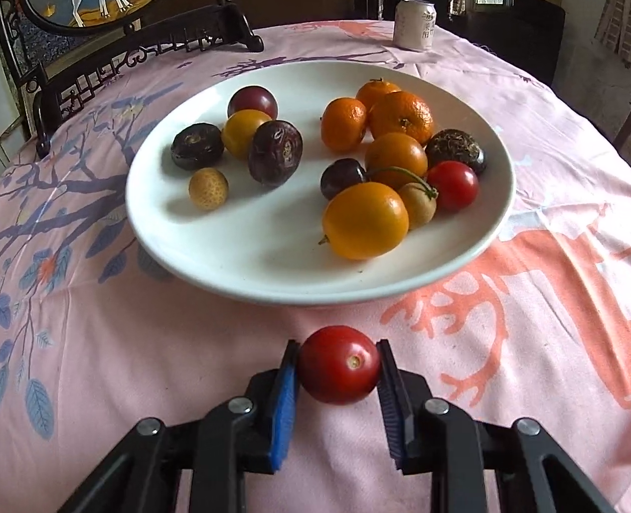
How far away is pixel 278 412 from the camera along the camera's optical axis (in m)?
0.077

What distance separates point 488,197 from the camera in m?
0.157

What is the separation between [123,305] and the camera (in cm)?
15.1

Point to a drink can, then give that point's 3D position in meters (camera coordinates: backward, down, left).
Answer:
[415, 23], at (-0.355, -0.361, -0.145)

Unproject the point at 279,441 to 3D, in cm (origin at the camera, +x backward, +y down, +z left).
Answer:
(-7.0, 4.8, 1.0)

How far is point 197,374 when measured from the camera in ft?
0.424

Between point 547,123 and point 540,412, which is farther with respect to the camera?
point 547,123

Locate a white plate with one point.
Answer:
[247, 272]

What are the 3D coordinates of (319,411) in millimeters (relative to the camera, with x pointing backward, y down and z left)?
(-119, 65, -1)

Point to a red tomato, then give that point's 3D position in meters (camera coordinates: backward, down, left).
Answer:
[339, 364], at (-0.097, 0.035, -0.008)

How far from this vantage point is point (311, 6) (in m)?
0.843

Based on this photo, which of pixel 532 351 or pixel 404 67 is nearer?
pixel 532 351

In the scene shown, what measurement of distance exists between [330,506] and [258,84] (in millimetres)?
307

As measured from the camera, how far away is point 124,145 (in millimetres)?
258

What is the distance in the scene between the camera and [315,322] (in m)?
0.143

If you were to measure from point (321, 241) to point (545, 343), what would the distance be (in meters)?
0.134

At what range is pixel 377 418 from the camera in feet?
0.379

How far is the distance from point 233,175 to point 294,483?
0.182 m

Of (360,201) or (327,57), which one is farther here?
(327,57)

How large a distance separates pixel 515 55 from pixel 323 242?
60.75 inches
